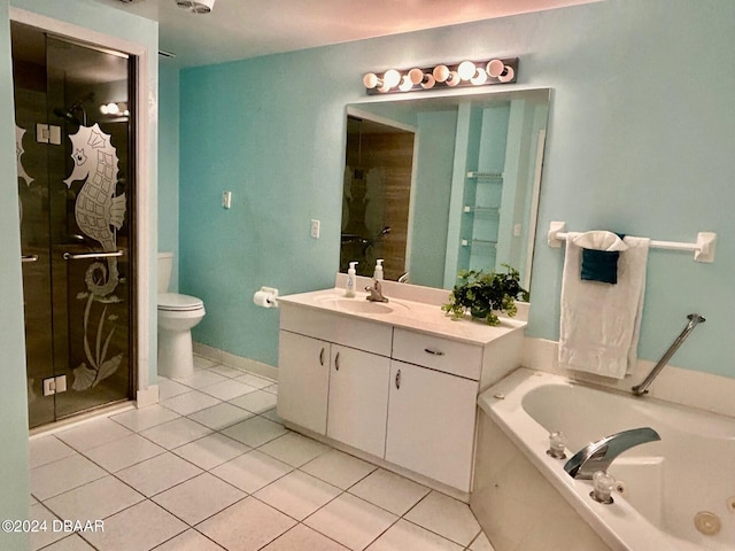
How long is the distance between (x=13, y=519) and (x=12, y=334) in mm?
466

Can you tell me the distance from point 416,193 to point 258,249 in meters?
1.32

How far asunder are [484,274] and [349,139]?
4.03ft

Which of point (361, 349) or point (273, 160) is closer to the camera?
point (361, 349)

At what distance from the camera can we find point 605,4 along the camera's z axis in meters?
2.17

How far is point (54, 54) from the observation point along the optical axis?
247 centimetres

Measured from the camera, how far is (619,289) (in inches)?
85.7

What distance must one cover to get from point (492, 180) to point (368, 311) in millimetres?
988

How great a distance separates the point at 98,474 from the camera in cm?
229

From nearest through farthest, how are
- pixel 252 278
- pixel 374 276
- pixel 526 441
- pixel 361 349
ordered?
pixel 526 441 → pixel 361 349 → pixel 374 276 → pixel 252 278

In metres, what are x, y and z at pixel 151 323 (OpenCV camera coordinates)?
(-1.33, 0.29, 3.00)

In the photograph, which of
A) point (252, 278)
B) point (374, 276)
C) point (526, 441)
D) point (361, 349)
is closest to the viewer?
point (526, 441)

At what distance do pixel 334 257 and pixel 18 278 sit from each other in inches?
82.2

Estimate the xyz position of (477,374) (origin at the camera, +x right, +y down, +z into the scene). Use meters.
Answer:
(0.48, 0.43, 2.13)

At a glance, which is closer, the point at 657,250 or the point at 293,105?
the point at 657,250

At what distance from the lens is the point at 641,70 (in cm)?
212

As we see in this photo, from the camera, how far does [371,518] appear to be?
2.09 m

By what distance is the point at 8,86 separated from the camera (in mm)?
1136

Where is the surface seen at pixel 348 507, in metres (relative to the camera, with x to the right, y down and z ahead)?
(-0.08, 1.02, 2.15)

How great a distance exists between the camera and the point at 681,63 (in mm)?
2033

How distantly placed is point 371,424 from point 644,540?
139cm

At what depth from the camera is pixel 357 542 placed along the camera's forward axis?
194cm

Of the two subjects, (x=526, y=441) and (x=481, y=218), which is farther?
(x=481, y=218)
